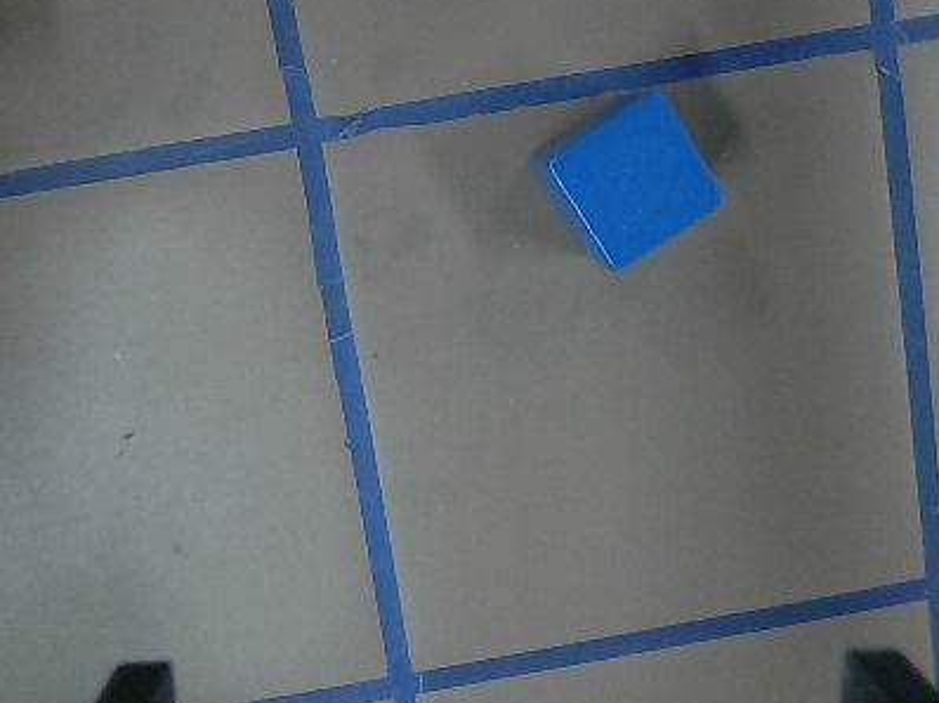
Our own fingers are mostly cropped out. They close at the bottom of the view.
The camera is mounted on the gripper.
required vertical gripper shift to the blue block, wrist frame:
up: 2.7 inches
left or right from the jaws to the blue block:
right
TCP to the blue block along tool axis:
9.7 inches
